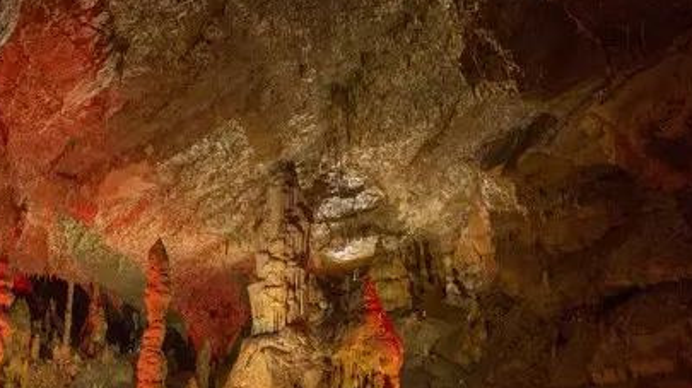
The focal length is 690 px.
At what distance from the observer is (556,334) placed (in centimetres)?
1309

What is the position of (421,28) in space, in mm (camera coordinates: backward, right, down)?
(-10748, 1098, -2481)

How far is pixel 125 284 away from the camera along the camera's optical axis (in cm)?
1778

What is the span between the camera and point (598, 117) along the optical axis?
11.2 m

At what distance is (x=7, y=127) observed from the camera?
440 inches

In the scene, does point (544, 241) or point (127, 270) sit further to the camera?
point (127, 270)

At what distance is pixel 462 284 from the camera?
15.7 metres

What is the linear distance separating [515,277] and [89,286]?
10960 mm

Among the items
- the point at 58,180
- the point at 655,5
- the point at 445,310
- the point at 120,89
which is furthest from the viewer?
the point at 445,310

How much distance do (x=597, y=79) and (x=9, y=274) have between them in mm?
11781

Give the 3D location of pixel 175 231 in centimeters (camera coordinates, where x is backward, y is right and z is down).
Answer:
(-1513, -385, 85)

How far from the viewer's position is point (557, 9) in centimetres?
1004

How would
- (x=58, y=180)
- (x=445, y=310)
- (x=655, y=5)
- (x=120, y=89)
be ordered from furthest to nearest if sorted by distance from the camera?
(x=445, y=310) > (x=58, y=180) > (x=120, y=89) > (x=655, y=5)

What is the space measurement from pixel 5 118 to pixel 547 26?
8521 mm

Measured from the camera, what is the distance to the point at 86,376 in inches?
756

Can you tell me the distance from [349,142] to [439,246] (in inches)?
158

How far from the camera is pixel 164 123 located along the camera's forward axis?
11931 millimetres

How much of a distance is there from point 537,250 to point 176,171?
7181 mm

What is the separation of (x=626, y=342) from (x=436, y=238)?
16.9 feet

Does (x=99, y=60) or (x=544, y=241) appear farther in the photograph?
(x=544, y=241)

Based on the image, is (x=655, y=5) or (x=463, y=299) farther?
(x=463, y=299)

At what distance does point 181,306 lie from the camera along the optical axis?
59.8 feet

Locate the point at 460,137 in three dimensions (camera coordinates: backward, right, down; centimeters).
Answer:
(-1289, 204, -100)
